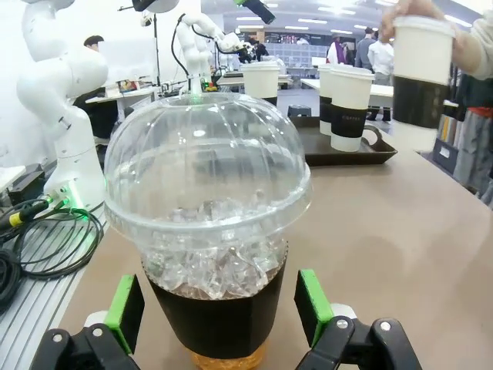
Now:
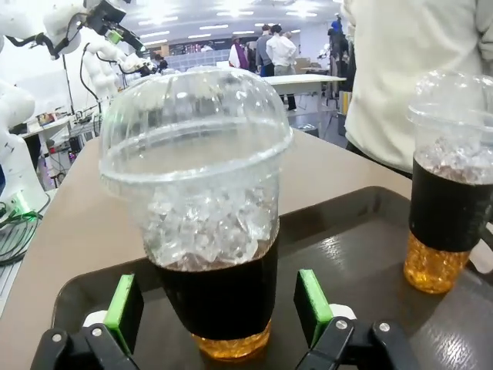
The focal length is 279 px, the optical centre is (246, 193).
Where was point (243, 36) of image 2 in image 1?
[341, 35]
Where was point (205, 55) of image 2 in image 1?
[300, 48]
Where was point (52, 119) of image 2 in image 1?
[134, 88]
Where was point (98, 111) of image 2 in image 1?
[188, 88]
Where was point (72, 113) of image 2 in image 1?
[157, 84]
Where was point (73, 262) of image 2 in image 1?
out of view
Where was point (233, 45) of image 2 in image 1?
[333, 43]
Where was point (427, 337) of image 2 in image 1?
out of view
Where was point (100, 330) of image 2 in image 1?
on the gripper
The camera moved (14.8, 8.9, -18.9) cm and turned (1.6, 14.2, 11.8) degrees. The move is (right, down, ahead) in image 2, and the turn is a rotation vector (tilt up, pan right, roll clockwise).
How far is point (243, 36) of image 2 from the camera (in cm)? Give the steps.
In image 1: (341, 35)
Lens distortion: too large to triangulate
Depth: about 572.0 cm
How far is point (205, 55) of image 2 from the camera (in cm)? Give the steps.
In image 1: (300, 48)
Lens distortion: too large to triangulate
Depth: about 573.1 cm
